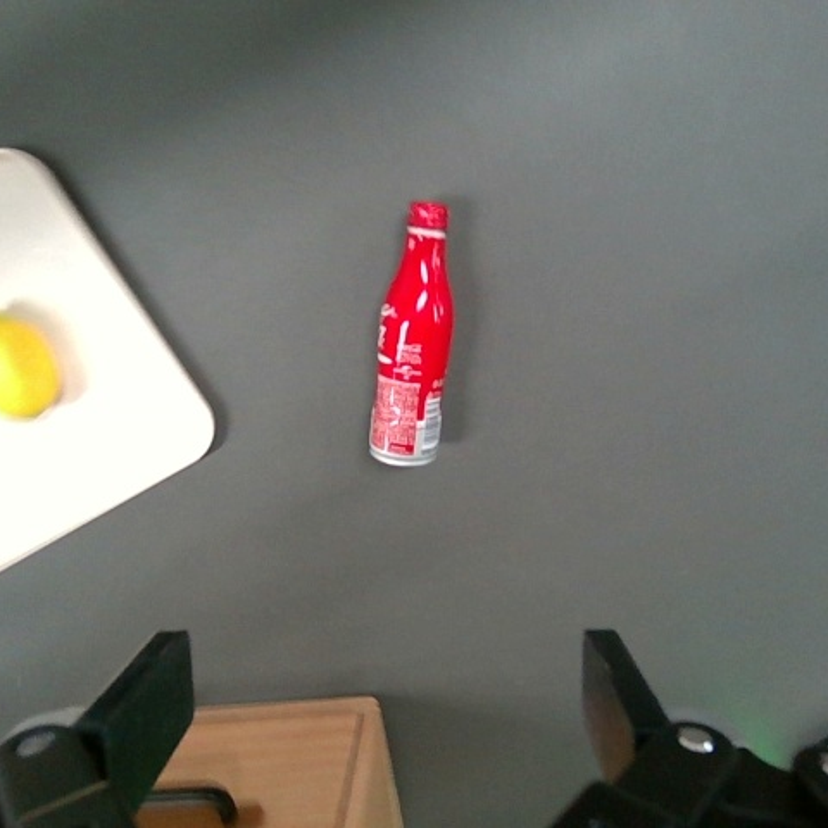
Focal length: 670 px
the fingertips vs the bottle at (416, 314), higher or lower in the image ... Lower.
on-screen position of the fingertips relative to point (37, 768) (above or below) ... Above.
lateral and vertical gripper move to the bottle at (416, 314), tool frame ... 0.005 m right and 0.082 m up.
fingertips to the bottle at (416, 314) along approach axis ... 0.297 m.
